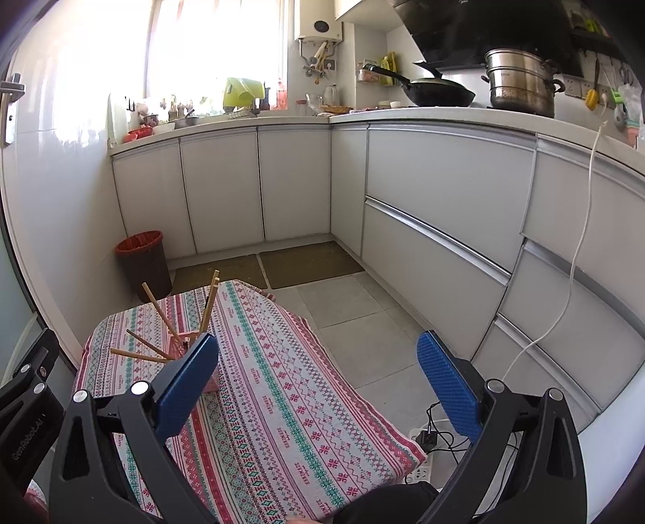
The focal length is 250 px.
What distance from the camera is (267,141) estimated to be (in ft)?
3.771

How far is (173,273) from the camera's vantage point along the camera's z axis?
4.124 ft

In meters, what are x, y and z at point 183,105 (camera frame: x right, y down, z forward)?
(-0.970, -1.162, 1.314)

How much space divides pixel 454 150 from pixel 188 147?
45.28 inches

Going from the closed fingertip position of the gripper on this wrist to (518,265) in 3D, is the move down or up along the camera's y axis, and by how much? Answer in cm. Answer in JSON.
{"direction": "up", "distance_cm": 3.8}

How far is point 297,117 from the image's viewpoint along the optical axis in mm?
1124

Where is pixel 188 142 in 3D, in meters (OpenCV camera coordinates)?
(-0.648, -0.614, 1.003)

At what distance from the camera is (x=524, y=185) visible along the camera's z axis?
1.236 feet

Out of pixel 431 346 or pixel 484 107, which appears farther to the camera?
pixel 484 107

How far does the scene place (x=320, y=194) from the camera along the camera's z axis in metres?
1.399

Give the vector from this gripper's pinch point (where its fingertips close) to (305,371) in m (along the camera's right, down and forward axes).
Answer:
(-0.026, 0.168, 0.325)

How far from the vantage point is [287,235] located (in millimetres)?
1458

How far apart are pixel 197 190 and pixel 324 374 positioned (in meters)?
1.115

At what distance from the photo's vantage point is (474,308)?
59.2 cm

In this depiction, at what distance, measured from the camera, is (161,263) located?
1033 mm

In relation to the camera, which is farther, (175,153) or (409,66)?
(409,66)

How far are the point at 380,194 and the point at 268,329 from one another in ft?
2.274

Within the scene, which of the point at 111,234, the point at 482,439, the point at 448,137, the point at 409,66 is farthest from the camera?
the point at 409,66

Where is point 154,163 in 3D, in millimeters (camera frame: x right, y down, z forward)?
(-827, -522, 976)

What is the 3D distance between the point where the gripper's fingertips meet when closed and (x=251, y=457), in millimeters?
325

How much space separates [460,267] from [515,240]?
0.689ft

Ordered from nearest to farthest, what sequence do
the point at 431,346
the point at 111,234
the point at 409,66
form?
the point at 431,346 < the point at 111,234 < the point at 409,66

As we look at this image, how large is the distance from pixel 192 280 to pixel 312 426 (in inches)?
43.56

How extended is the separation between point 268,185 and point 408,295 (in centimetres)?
89.7

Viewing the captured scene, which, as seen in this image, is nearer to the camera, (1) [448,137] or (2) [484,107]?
(1) [448,137]

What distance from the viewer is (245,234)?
53.46 inches

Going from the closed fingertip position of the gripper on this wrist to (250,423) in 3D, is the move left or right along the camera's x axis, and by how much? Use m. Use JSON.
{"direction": "left", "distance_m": 0.115}
